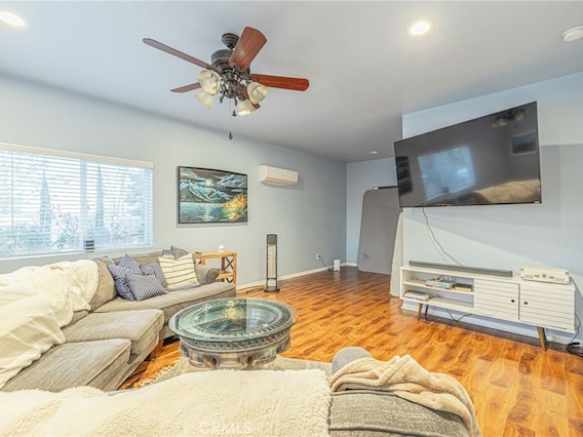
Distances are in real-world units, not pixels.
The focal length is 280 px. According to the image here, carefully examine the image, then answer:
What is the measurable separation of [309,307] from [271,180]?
2301 mm

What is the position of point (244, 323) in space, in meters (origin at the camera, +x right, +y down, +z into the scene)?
(-0.30, 0.69, 1.87)

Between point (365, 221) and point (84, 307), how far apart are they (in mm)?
5294

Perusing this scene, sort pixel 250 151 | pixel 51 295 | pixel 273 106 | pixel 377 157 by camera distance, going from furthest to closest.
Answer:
pixel 377 157
pixel 250 151
pixel 273 106
pixel 51 295

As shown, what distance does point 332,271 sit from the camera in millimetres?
6257

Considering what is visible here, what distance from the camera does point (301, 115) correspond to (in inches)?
144

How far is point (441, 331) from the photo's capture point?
2.96 m

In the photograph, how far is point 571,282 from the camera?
2.52m

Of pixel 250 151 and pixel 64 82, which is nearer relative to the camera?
pixel 64 82

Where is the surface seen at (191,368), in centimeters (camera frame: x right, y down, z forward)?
(-79, 120, 227)

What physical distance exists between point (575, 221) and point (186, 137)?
455 cm

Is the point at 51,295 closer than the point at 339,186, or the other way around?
the point at 51,295

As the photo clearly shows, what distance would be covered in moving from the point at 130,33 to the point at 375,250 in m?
5.45

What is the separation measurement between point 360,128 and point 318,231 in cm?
260

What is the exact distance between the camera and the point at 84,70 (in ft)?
8.53

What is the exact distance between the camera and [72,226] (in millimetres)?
3133

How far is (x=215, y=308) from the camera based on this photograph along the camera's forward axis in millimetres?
2182

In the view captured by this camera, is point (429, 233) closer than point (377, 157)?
Yes

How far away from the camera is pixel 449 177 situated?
2916mm

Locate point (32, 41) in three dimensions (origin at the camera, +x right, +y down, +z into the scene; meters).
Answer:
(-1.94, -1.33, 2.18)

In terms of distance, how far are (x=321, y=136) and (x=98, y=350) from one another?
4004 mm

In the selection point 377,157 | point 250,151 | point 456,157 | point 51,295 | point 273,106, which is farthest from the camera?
point 377,157

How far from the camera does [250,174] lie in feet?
15.8
